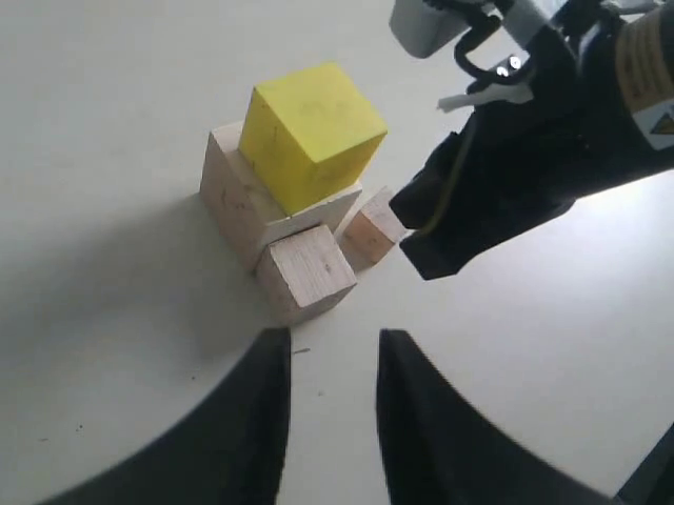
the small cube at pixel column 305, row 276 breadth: 6.1 cm
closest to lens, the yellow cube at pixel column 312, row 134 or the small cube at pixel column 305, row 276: The yellow cube
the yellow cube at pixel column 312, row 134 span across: 8.3 cm
